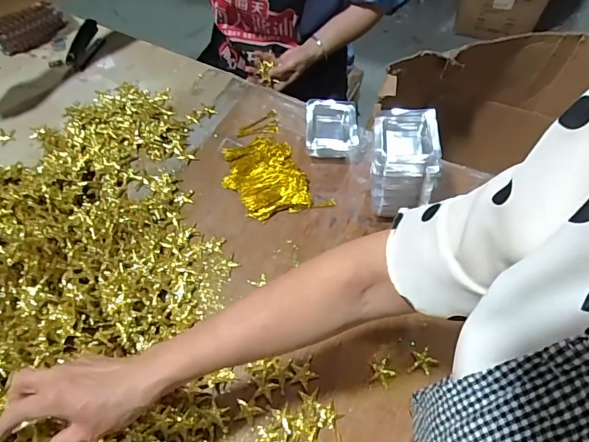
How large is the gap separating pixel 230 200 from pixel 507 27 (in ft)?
6.21

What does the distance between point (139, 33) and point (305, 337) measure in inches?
98.19

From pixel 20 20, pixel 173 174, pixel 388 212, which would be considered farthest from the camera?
pixel 20 20

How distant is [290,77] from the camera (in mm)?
883

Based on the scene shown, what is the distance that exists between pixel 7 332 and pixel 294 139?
1.601ft

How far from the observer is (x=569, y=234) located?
0.19 metres

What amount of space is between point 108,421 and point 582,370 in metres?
0.35

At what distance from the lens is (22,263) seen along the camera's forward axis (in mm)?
499

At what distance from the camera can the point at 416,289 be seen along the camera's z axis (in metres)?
0.29

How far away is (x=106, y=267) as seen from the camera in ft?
1.85

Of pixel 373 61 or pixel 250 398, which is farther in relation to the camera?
pixel 373 61

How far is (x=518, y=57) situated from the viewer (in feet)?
3.42

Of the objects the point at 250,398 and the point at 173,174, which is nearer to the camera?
the point at 250,398

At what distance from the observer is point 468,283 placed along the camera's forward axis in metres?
0.27

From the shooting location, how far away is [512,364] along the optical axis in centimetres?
19.8

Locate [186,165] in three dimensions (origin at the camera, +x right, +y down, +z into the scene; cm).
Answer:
(-17.8, -9.2, 70.3)

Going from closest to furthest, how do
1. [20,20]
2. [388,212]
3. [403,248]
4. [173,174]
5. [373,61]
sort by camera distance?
[403,248] → [388,212] → [173,174] → [20,20] → [373,61]

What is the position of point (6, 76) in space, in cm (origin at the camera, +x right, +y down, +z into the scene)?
(-55.9, -28.2, 82.6)

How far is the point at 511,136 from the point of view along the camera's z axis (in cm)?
127.1

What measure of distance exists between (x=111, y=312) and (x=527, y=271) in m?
0.47

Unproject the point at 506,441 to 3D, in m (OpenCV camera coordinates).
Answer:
(0.096, 0.100, 0.194)

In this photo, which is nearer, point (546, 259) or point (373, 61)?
point (546, 259)

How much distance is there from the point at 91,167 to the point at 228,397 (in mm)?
411
